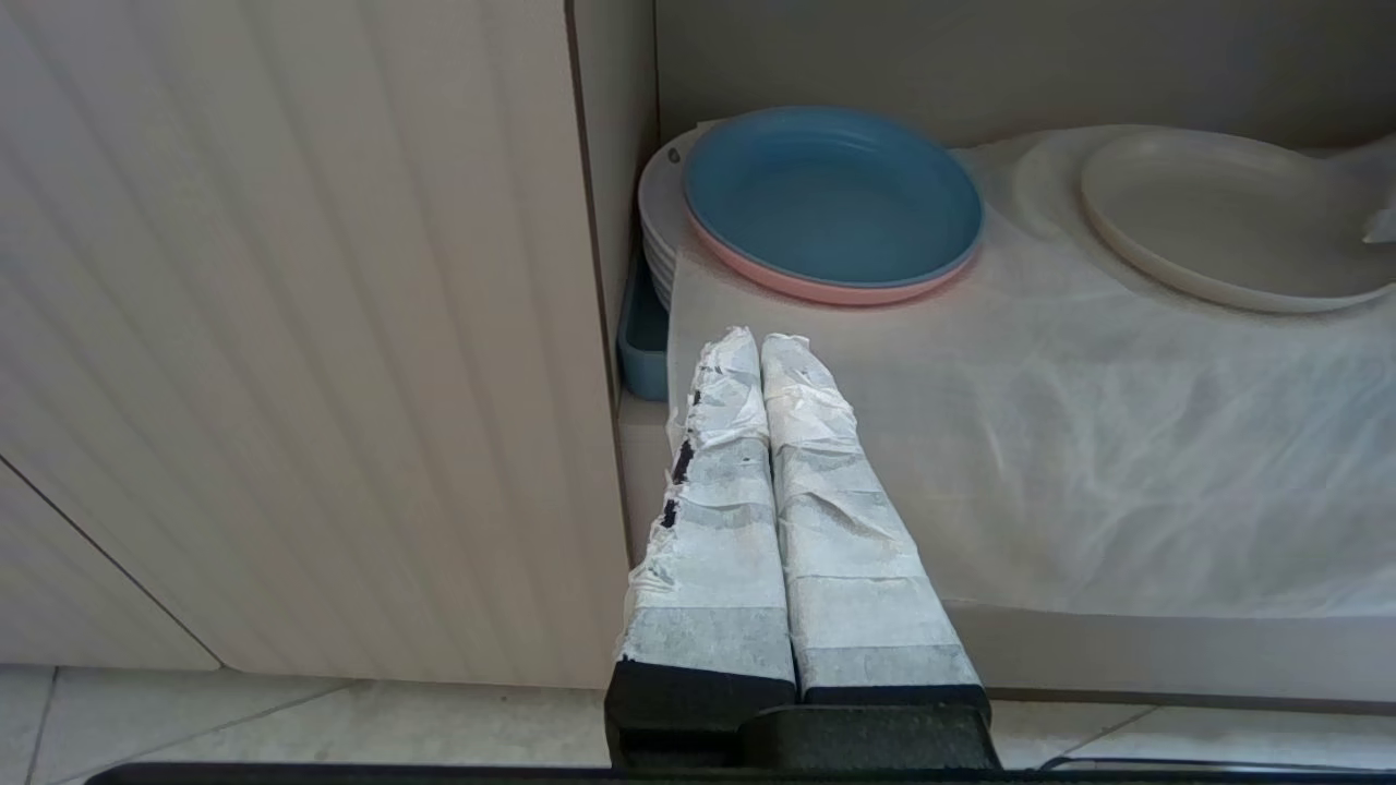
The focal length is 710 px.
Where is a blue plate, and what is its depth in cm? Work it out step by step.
Position in the image: (826, 192)
Edges: (685, 171), (983, 221)
Size in the image = sqrt((983 - 685)^2 + (221 - 171)^2) = 302 px
True size: about 18.9 cm
Depth = focal length * true size / size in the image = 710 * 18.9 / 302 = 44.4 cm
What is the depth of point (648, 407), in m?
0.423
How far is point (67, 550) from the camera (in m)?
0.512
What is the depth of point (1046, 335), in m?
0.410
